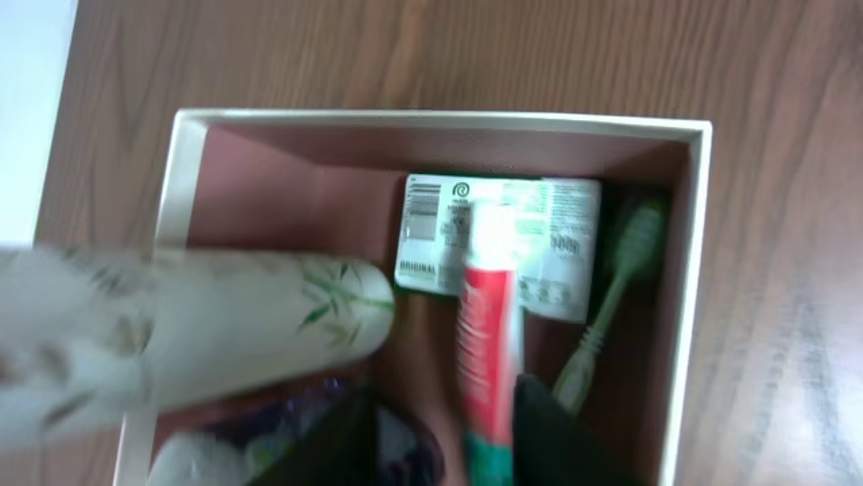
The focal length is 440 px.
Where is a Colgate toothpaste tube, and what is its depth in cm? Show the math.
Position in the image: (490, 309)
Endpoints: (457, 343), (521, 343)
Size in pixels = 521 - 457 = 64 px
Real size ≈ 2.4 cm
Distance from the camera = focal length · real size / size in pixels = 440 · 2.4 / 64 = 16.5 cm
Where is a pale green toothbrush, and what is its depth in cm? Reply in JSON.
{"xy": [637, 254], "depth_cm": 16.7}
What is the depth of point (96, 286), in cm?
9.9
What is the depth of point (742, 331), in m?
0.174
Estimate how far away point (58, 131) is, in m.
0.387
